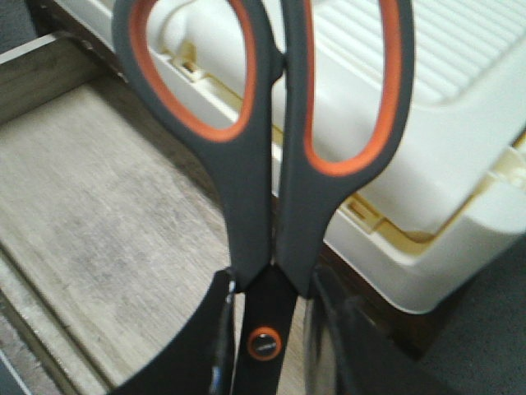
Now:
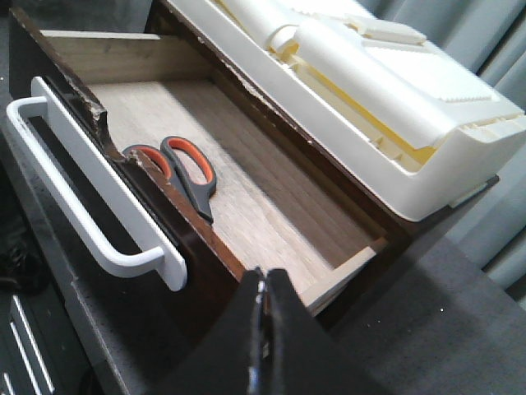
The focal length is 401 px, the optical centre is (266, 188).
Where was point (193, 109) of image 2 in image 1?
[134, 115]
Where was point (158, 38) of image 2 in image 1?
[52, 39]
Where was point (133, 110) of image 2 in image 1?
[52, 151]
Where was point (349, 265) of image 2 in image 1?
hidden
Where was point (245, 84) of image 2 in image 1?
hidden
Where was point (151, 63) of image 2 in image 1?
[62, 70]
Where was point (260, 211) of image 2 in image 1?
hidden
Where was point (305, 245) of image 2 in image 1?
hidden
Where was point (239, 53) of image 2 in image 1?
hidden
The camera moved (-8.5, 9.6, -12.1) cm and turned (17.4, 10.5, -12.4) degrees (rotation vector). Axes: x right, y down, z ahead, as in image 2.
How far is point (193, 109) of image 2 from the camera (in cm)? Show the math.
Match in image 1: (134, 115)
Lens distortion: small
Corrected for the turn = (134, 115) rotated by (-17.4, -10.5, 12.4) degrees = (57, 200)
Disparity in x = 57 − 193 = -136 px
Pixels from centre = 57 − 266 = -209 px
Depth = (focal length × move right − pixels from centre × move ahead) ÷ disparity = (401 × (-8.5) − (-209) × (-12.1)) ÷ (-136) = (-3408.5 − 2528.9) ÷ (-136) = -5937.4 ÷ (-136) = 43.7 cm
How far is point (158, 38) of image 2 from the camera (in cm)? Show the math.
Match in image 1: (52, 39)
Lens distortion: small
Corrected for the turn = (52, 39) rotated by (-17.4, -10.5, 12.4) degrees = (-3, 107)
Disparity in x = -3 − 158 = -161 px
Pixels from centre = -3 − 266 = -269 px
Depth = (focal length × move right − pixels from centre × move ahead) ÷ disparity = (401 × (-8.5) − (-269) × (-12.1)) ÷ (-161) = (-3408.5 − 3254.9) ÷ (-161) = -6663.4 ÷ (-161) = 41.4 cm
